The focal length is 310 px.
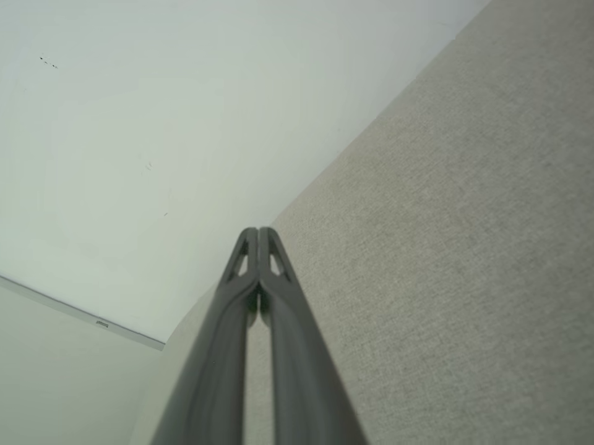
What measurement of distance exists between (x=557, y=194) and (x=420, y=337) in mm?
113

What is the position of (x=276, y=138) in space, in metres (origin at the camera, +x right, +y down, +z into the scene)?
(-0.043, -0.174, 0.618)

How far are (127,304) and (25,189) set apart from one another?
47.8cm

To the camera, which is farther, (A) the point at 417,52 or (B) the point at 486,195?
(A) the point at 417,52

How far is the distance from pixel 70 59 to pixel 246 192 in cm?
42.8

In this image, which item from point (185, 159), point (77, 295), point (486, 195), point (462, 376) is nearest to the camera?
point (462, 376)

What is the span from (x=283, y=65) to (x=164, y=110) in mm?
248

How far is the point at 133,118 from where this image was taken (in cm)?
57.6

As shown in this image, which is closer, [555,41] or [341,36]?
[555,41]

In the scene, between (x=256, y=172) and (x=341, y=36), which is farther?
(x=256, y=172)

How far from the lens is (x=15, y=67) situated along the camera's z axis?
1.618 feet

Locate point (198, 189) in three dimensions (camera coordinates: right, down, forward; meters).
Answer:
(-0.230, -0.079, 0.686)

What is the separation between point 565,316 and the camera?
0.156 metres

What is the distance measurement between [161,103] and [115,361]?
0.933 m

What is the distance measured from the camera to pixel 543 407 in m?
0.147

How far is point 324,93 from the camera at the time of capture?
56.9cm

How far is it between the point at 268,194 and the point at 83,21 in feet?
1.561

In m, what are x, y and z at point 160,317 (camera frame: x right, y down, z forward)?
(-0.472, 0.332, 0.999)

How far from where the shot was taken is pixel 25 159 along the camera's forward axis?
612mm

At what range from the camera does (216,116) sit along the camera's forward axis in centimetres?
58.5

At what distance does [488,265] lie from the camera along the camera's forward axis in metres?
0.194

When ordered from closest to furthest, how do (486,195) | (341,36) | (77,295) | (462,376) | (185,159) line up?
(462,376), (486,195), (341,36), (185,159), (77,295)

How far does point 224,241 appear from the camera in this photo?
78.1cm
